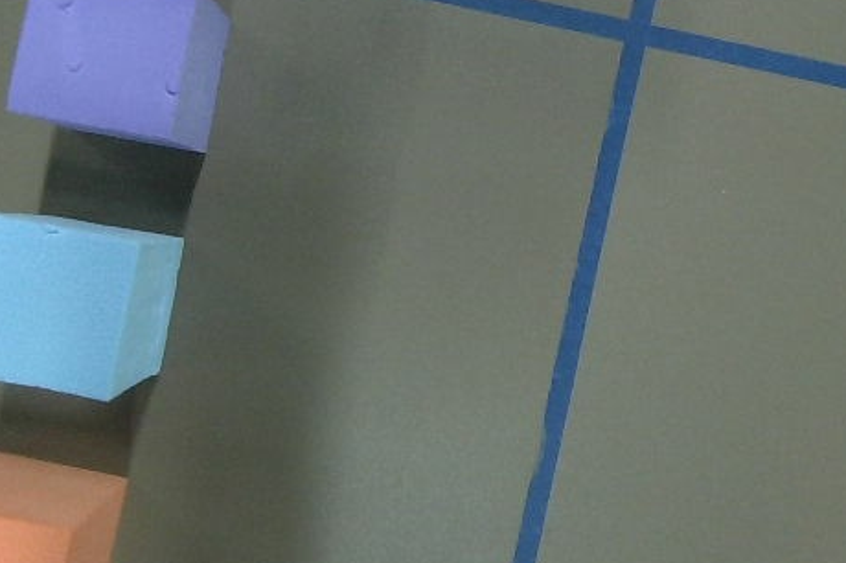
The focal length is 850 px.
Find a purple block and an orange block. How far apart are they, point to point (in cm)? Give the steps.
Purple block: at (122, 46), depth ~ 31.6 cm
Orange block: at (2, 556), depth ~ 30.8 cm
Difference across the image ~ 19.1 cm
Depth difference = 31.6 - 30.8 = 0.8 cm
Total distance = sqrt(difference across the image**2 + depth difference**2) = sqrt(19.1**2 + 0.8**2) = 19.1 cm
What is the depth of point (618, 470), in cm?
38.4
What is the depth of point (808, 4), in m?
0.390
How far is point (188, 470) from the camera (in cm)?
37.5
